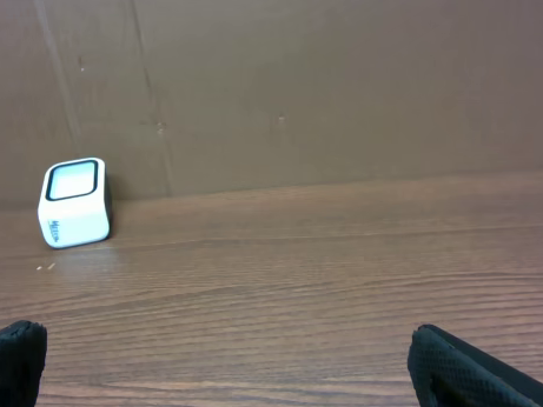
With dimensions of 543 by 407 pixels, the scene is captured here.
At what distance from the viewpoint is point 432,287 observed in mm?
389

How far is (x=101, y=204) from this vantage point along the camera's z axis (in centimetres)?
49.4

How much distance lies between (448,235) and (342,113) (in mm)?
231

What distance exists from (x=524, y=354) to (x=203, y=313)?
0.27 m

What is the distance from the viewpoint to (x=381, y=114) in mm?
587

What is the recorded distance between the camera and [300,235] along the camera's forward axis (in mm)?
494

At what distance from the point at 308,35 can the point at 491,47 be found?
0.814 feet

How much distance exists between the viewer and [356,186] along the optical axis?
61.7cm

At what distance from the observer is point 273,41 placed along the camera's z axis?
539 mm

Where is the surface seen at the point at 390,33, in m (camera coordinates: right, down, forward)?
(0.160, -0.232, 0.538)

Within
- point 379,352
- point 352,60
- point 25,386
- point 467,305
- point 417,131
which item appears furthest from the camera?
point 417,131

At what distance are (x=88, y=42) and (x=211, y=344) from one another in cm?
46.4

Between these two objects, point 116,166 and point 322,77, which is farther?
point 116,166

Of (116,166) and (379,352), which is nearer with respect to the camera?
(379,352)

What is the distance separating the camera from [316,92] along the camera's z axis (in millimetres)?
571

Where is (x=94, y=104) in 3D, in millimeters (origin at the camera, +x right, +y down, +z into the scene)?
(-278, -157, 572)

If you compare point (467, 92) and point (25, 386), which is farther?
point (467, 92)

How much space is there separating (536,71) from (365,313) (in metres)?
0.45

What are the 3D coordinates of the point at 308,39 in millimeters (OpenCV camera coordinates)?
(49, -229, 539)

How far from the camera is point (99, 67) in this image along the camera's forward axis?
548 mm

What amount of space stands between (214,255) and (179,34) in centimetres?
31.9

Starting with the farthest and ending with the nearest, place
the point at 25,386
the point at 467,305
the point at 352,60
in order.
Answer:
the point at 352,60 → the point at 467,305 → the point at 25,386

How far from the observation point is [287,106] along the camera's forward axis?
579mm
